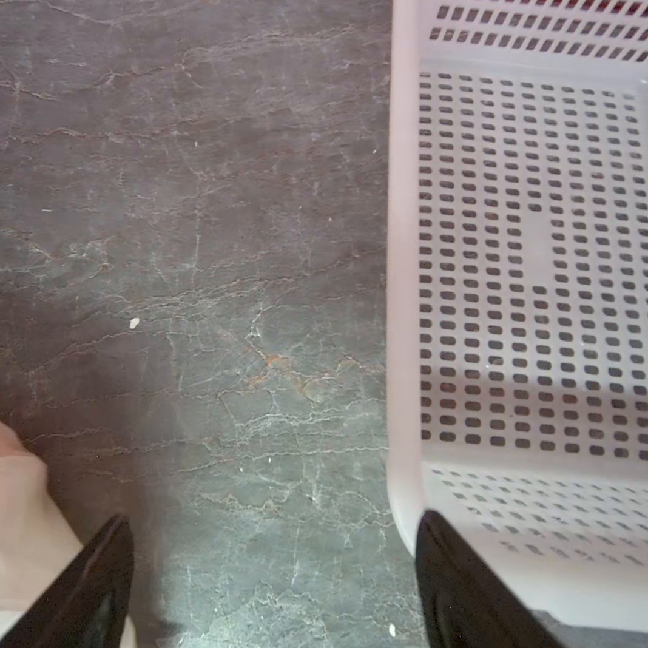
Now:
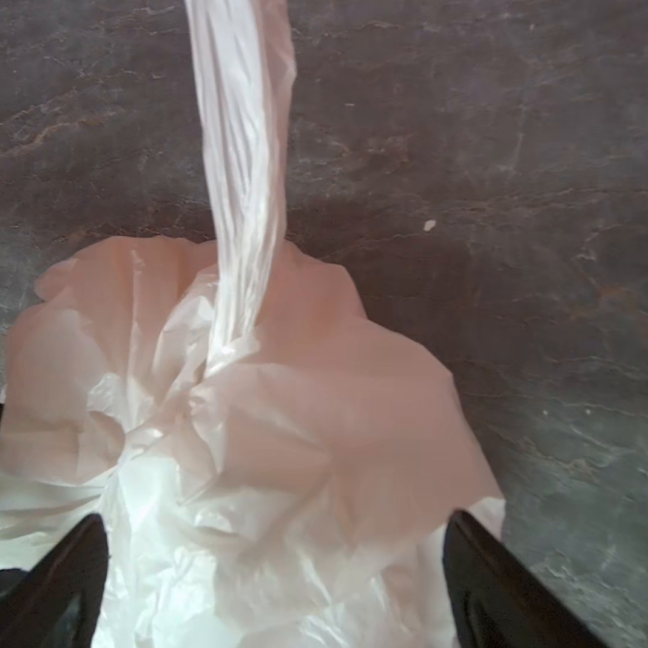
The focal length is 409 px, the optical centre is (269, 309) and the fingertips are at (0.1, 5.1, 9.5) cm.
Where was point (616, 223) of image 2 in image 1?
[270, 305]
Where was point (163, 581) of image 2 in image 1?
out of view
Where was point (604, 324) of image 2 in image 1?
[272, 386]
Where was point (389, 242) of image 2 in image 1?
[100, 344]
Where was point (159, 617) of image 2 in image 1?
out of view
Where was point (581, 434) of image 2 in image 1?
[267, 479]
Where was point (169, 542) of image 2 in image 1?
out of view
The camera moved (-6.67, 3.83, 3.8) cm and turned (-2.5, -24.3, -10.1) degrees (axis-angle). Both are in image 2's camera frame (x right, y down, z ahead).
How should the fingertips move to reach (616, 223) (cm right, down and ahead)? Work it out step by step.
In image 1: (270, 305)
Lens distortion: small
Corrected for the turn = (270, 305) rotated by (2.5, 24.3, 10.1) degrees = (457, 302)
Shift in x = 457 - 616 = -159 px
Pixels from centre = 457 - 269 = 188 px
Depth = (focal length * move right - pixels from centre * move ahead) / shift = (409 * (-6.67) - 188 * 3.8) / (-159) = (-2728.03 - 714.4) / (-159) = -3442.43 / (-159) = 21.7 cm
Right of the camera ~ 18.5 cm
Down from the camera ~ -4.2 cm
Offset = (right, down, depth) - fingertips = (18.5, -4.2, 21.7) - (0.1, 5.1, 9.5) = (18.4, -9.3, 12.2) cm
Between the fingers? no
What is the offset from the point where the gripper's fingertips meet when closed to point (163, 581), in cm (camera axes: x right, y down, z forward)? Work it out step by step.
In image 1: out of view, so can't triangulate
Estimated depth ~ 12.7 cm
Right of the camera ~ -3.3 cm
Down from the camera ~ 7.9 cm
Offset = (right, down, depth) - fingertips = (-3.3, 7.9, 12.7) - (0.1, 5.1, 9.5) = (-3.4, 2.8, 3.2) cm
Between the fingers? no
